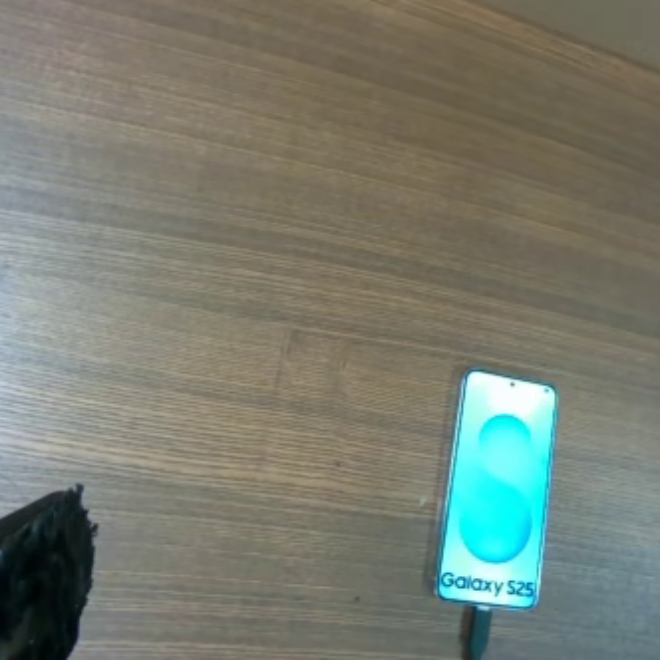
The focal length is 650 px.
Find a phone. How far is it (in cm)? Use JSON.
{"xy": [507, 410], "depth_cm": 43.3}
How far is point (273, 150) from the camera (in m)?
0.428
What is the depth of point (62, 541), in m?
0.087
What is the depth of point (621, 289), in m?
0.491
